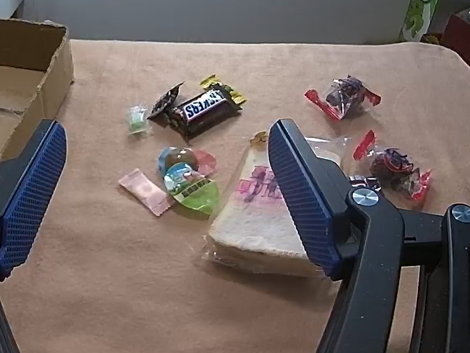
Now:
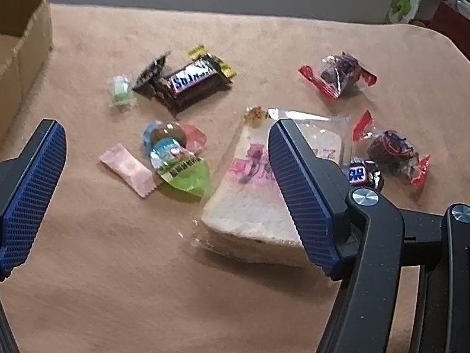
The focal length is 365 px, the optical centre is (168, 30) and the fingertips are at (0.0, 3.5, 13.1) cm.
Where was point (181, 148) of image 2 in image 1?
[193, 172]
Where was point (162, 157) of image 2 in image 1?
[175, 180]
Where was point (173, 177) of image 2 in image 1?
[185, 197]
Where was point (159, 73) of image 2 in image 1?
[173, 102]
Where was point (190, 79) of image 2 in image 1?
[201, 107]
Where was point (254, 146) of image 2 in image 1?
[258, 168]
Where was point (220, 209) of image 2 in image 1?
[227, 225]
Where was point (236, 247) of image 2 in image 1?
[241, 259]
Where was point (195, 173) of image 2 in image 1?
[206, 193]
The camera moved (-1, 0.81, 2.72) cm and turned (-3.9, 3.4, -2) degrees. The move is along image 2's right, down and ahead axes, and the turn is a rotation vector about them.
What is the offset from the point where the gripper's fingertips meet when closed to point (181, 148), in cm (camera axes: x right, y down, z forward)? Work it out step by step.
In image 1: (193, 172)
Lens distortion: small
Corrected for the turn = (193, 172) rotated by (3.9, -3.4, 2) degrees = (167, 144)
Disparity in x = 167 - 181 = -14 px
Pixels from centre = 167 - 168 = -1 px
Depth = (focal length * move right - pixels from centre * move ahead) / disparity = (365 * (-1) - (-1) * 2.72) / (-14) = (-365 - (-2.72)) / (-14) = -362.28 / (-14) = 25.9 cm
Right of the camera ≈ 1.0 cm
Down from the camera ≈ 8.7 cm
From the fingertips = (right, down, depth) - fingertips = (1.0, 8.7, 25.9) - (0.0, 3.5, 13.1) = (1.0, 5.2, 12.8) cm
Would closing now pinch that exact spot? no
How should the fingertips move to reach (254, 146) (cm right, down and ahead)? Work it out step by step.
In image 1: (258, 168)
Lens distortion: too large to triangulate
Estimated depth ≈ 24.5 cm
Right of the camera ≈ 6.1 cm
Down from the camera ≈ 8.2 cm
From the fingertips = (right, down, depth) - fingertips = (6.1, 8.2, 24.5) - (0.0, 3.5, 13.1) = (6.1, 4.7, 11.4) cm
Would closing now pinch that exact spot? no
